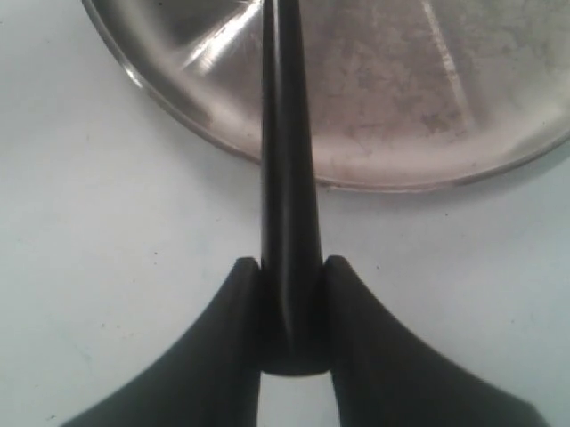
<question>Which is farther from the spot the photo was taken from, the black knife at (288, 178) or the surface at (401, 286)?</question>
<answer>the surface at (401, 286)</answer>
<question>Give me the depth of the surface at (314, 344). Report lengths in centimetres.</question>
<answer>It's 10.7 centimetres away.</answer>
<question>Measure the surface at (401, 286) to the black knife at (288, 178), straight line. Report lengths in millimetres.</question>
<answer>Roughly 87 millimetres.</answer>
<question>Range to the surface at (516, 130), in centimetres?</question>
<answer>Around 19.3 centimetres.</answer>
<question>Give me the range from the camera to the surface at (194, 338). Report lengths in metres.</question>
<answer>0.081 metres or so.</answer>
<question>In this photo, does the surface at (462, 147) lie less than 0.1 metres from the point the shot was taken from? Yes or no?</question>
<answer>No.</answer>
